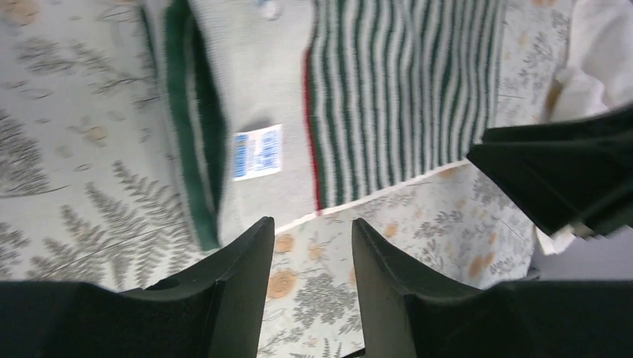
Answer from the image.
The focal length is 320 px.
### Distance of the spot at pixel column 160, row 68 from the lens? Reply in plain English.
I'd say 186 mm.

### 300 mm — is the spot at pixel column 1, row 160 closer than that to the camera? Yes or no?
Yes

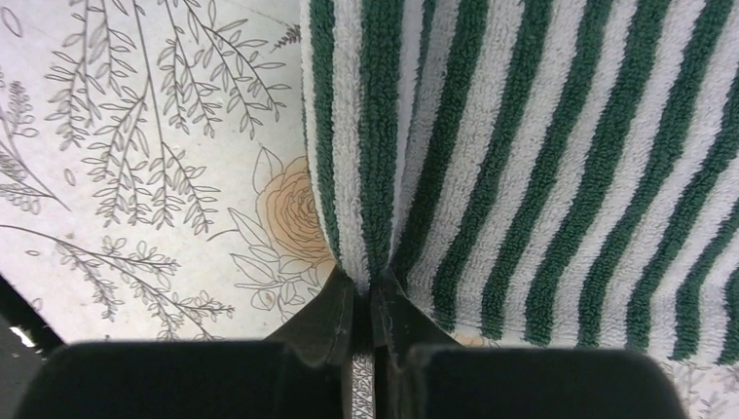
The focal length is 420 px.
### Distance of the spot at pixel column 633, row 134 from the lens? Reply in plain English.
I'd say 126 mm.

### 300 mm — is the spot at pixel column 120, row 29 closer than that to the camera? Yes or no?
Yes

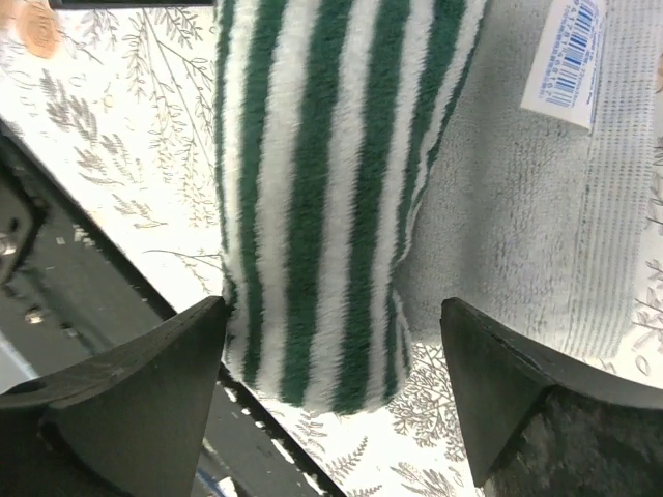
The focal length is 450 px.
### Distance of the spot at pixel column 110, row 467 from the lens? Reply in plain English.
I'd say 75 mm.

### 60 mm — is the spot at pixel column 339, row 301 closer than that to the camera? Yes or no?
No

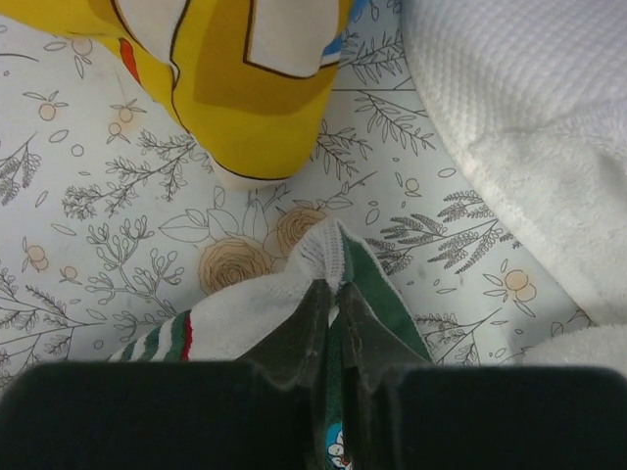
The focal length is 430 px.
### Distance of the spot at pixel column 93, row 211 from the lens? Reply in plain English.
I'd say 220 mm.

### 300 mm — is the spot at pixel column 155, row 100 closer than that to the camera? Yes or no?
Yes

